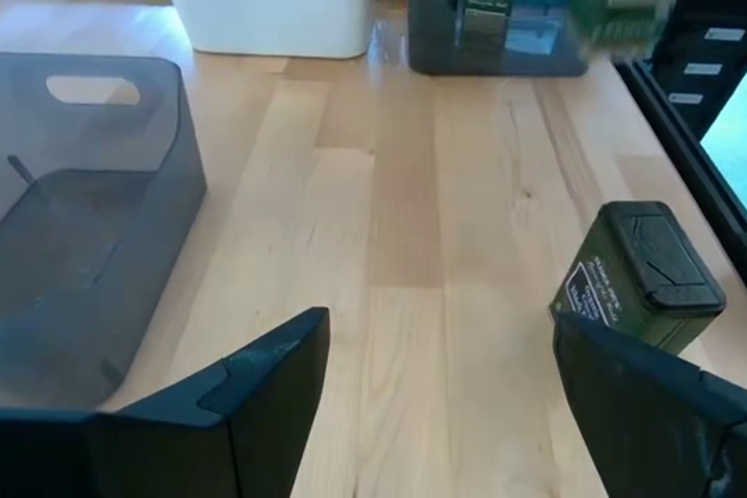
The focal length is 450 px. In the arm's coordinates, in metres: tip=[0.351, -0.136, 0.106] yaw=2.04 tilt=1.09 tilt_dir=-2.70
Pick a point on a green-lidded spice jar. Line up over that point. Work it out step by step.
Green-lidded spice jar: pixel (639, 284)
Going straight down, the gripper lands at: (402, 481)
Error right in the image ≈ 0.087 m
Error up in the image ≈ 0.049 m
Image right, in the arm's axes = (cos(yaw), sin(yaw)) = (cos(2.04), sin(2.04)) = (-0.452, 0.892)
Image up, in the arm's axes = (-sin(yaw), cos(yaw)) = (-0.892, -0.452)
Move = error right × image right + error up × image up = 0.087 × (-0.452, 0.892) + 0.049 × (-0.892, -0.452) = (-0.083, 0.055) m
New position = tip + move = (0.351, -0.136) + (-0.083, 0.055) = (0.268, -0.081) m
Distance to move = √((-0.083)² + 0.055²) = 0.100 m
Lined up before moving (within 0.02 m)? 0.100 ≥ 0.02, so no
